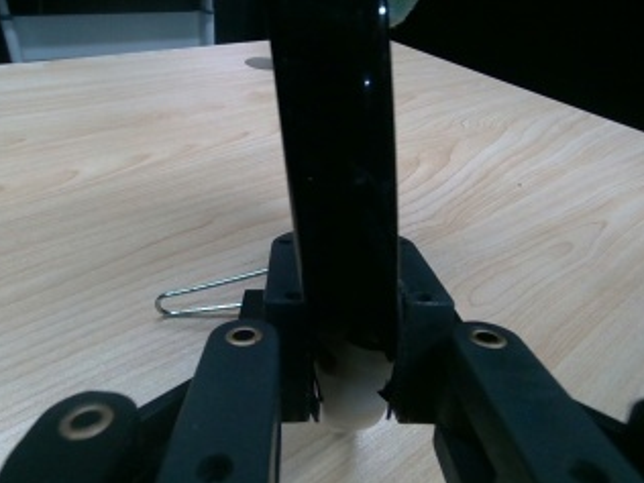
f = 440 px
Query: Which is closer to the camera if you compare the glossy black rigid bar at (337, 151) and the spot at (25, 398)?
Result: The glossy black rigid bar at (337, 151).
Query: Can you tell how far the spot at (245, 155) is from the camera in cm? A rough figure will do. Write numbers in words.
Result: Thirty-three centimetres.
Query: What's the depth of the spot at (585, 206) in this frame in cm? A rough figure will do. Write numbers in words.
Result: Thirty-three centimetres.
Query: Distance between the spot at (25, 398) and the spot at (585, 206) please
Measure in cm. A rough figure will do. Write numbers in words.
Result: Thirty-six centimetres.
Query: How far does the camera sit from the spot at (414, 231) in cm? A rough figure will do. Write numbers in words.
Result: Twenty-eight centimetres.
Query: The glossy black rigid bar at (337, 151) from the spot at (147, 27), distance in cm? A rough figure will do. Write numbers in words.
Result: One hundred ninety-seven centimetres.
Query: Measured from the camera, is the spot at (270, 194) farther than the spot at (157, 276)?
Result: Yes.
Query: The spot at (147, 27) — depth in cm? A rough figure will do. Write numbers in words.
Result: One hundred seventy-one centimetres.
